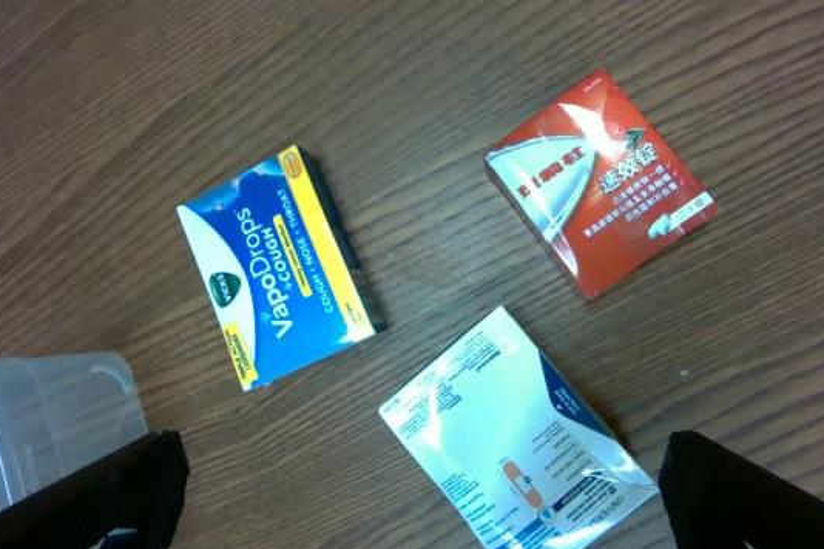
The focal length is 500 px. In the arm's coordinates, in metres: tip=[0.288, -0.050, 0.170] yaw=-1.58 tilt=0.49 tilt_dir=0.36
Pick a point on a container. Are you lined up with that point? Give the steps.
Container: pixel (31, 417)
Going straight down, the gripper lands at: (475, 357)
Error right in the picture ≈ -0.192 m
Error up in the picture ≈ -0.027 m
Picture right, in the arm's axes = (cos(yaw), sin(yaw)) = (cos(-1.58), sin(-1.58)) = (-0.009, -1.000)
Picture up, in the arm's axes = (-sin(yaw), cos(yaw)) = (1.000, -0.009)
Move = error right · picture right + error up · picture up = -0.192 · (-0.009, -1.000) + (-0.027) · (1.000, -0.009) = (-0.025, 0.192) m
Goal = tip + move = (0.288, -0.050) + (-0.025, 0.192) = (0.263, 0.142) m
Length of the move = √((-0.025)² + 0.192²) = 0.194 m
Lined up (within 0.02 m)? 0.194 ≥ 0.02, so no
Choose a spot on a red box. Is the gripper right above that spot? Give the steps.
Red box: pixel (604, 191)
Going straight down, the gripper lands at: (475, 357)
Error right in the picture ≈ 0.059 m
Error up in the picture ≈ 0.079 m
Picture right, in the arm's axes = (cos(yaw), sin(yaw)) = (cos(-1.58), sin(-1.58)) = (-0.009, -1.000)
Picture up, in the arm's axes = (-sin(yaw), cos(yaw)) = (1.000, -0.009)
Move = error right · picture right + error up · picture up = 0.059 · (-0.009, -1.000) + 0.079 · (1.000, -0.009) = (0.078, -0.060) m
Goal = tip + move = (0.288, -0.050) + (0.078, -0.060) = (0.366, -0.110) m
Length of the move = √(0.078² + (-0.060)²) = 0.098 m
Lined up (within 0.02 m)? 0.098 ≥ 0.02, so no
